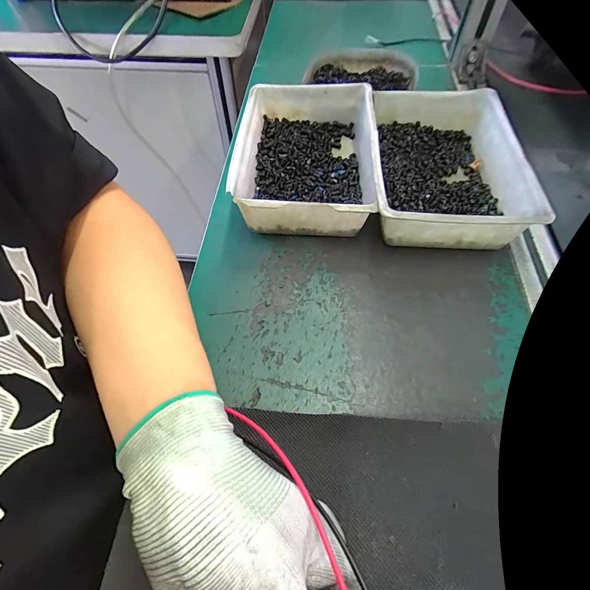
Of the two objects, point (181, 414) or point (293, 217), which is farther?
point (293, 217)

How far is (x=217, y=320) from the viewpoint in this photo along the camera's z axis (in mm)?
291

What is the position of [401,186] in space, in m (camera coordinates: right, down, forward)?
(0.107, -0.108, 0.333)

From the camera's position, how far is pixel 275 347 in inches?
10.86

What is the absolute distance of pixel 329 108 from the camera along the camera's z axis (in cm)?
40.1

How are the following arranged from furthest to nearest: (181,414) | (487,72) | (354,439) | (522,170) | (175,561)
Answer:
(487,72) → (522,170) → (354,439) → (181,414) → (175,561)

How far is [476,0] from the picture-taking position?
447 millimetres

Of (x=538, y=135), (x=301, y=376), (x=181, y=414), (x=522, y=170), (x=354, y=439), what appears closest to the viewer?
(x=181, y=414)

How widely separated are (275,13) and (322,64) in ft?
1.303

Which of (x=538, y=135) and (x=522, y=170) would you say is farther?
(x=538, y=135)

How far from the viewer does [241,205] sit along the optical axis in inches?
11.64

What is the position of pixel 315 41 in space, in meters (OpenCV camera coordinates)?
(0.045, -0.556, 0.732)

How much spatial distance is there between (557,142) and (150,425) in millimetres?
492

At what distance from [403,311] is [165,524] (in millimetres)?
223

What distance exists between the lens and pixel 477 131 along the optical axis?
369 millimetres

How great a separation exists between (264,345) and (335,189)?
0.604 ft

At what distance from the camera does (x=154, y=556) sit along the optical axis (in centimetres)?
14.7

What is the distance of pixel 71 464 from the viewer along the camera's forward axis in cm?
19.0

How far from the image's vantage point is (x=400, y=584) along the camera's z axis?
193 millimetres

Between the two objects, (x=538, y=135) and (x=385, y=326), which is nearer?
(x=385, y=326)

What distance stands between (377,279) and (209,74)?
1.855 feet

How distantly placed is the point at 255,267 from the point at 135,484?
0.652ft

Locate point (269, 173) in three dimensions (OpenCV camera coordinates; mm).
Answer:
(-29, -134, 369)
